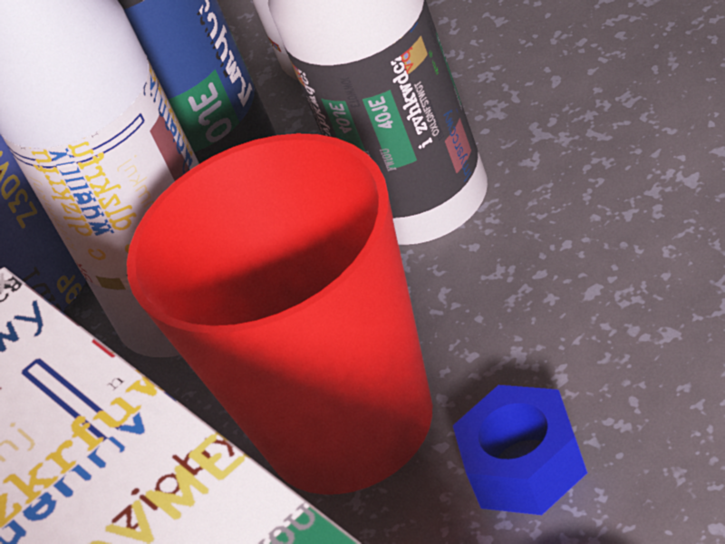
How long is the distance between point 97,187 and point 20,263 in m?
0.086

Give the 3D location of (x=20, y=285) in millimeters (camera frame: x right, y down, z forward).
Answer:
(-100, 4, 544)

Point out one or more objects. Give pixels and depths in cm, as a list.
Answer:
- cup (264,258): 67.2 cm

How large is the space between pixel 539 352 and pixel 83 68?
0.634 feet

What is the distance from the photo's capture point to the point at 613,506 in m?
0.623

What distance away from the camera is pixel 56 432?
19.56 inches

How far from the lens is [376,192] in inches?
24.41

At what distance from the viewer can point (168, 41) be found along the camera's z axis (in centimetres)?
72.3

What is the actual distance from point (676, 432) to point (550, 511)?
5.1 cm

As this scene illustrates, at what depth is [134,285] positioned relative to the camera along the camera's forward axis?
0.614m

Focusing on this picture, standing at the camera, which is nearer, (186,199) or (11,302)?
(11,302)

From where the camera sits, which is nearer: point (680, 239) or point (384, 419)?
point (384, 419)

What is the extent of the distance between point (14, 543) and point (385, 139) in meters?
0.276

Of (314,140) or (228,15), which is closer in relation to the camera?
(314,140)

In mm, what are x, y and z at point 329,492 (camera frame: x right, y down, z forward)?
(-12, 79, 663)

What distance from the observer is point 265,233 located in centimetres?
66.7

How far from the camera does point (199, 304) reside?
0.657 meters

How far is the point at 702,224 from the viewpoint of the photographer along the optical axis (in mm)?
701
